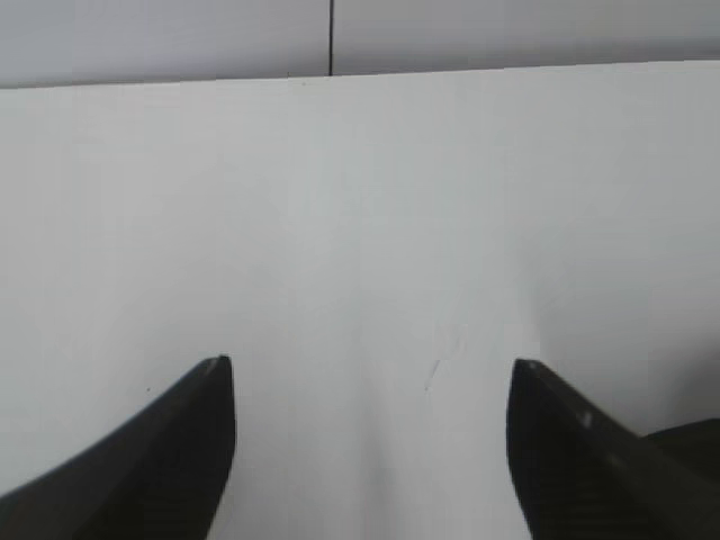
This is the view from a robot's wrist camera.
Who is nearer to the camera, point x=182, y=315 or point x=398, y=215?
point x=182, y=315
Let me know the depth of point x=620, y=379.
275 millimetres
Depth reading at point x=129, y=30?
386 millimetres
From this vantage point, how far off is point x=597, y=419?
91 millimetres
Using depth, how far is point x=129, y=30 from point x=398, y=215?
233 millimetres
